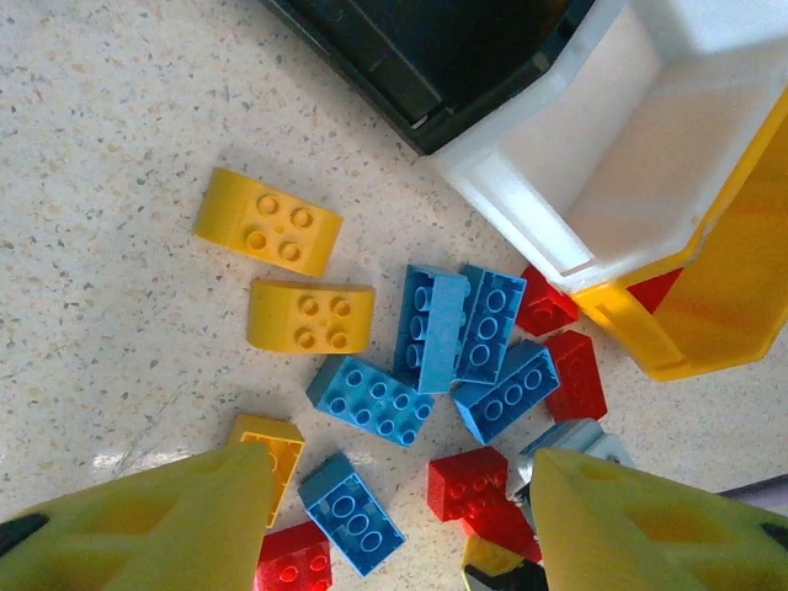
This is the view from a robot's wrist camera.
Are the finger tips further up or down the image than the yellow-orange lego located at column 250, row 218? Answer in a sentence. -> The finger tips are further down in the image.
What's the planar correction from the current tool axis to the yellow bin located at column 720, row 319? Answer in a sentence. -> Move the gripper 8.6 inches right and 3.5 inches down.
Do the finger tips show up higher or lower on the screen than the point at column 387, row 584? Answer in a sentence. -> The finger tips are higher in the image.
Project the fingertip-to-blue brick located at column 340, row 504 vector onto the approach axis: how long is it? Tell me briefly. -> Around 4.4 inches to go.
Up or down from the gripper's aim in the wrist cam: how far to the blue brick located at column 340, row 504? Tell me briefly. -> Just 5.8 inches down.
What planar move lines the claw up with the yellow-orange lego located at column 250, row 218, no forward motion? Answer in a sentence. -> Translate 2.6 inches left and 0.3 inches up.
